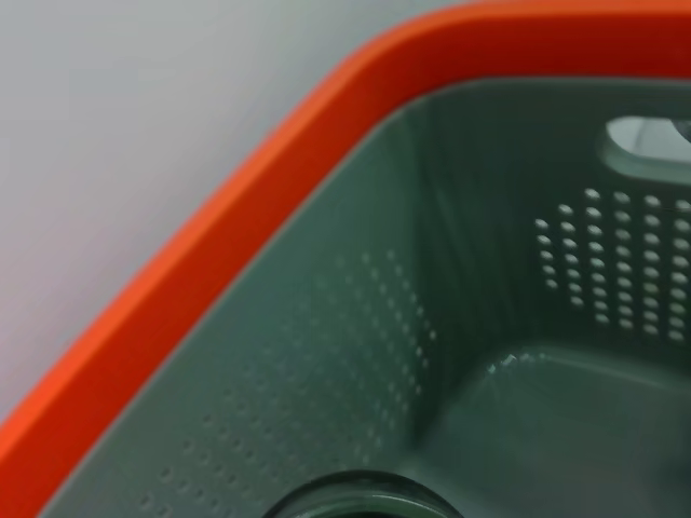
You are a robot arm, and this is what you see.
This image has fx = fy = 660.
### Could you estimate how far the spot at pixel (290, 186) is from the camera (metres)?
~0.207m.

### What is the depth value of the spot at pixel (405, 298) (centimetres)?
~27.9cm.

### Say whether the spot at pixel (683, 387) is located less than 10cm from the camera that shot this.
No.

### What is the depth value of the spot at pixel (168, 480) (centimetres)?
~21.3cm.

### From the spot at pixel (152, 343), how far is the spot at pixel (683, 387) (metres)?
~0.245m.

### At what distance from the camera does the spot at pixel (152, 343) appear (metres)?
~0.191m.

